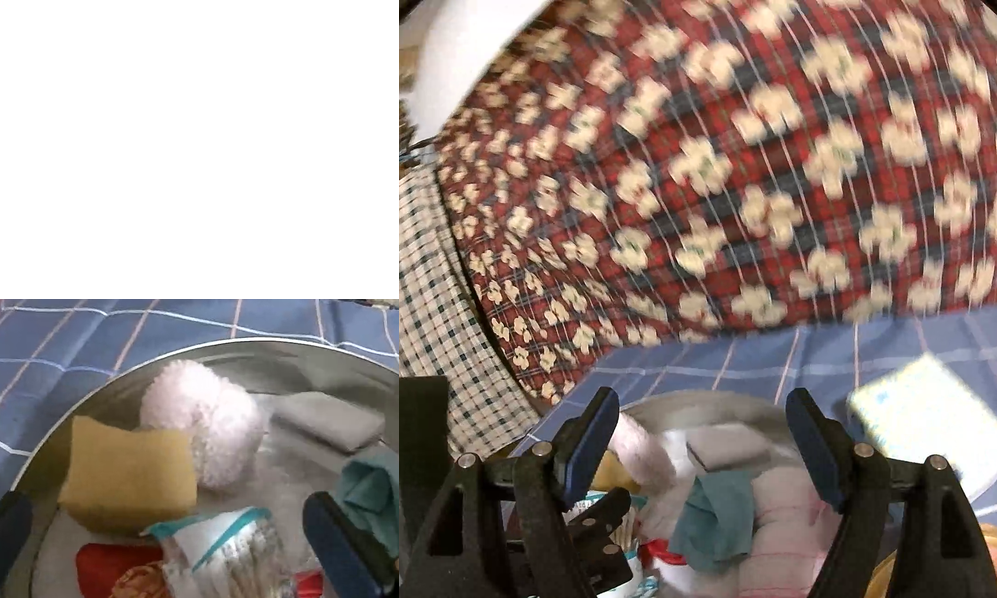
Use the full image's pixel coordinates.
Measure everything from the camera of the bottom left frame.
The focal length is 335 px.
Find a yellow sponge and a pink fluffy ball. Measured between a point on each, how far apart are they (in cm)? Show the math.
Yellow sponge: at (129, 475), depth ≈ 13.6 cm
Pink fluffy ball: at (202, 422), depth ≈ 15.2 cm
Difference across the image ≈ 3.8 cm
Depth difference = 15.2 - 13.6 = 1.6 cm
Distance = sqrt(difference across the image^2 + depth difference^2) = sqrt(3.8^2 + 1.6^2) = 4.1 cm
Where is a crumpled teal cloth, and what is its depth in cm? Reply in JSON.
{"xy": [388, 502], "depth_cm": 12.6}
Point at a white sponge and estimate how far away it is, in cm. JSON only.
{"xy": [329, 422], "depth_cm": 17.6}
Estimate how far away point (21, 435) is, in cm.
23.6
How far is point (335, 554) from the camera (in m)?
0.080
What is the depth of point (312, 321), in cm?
32.0
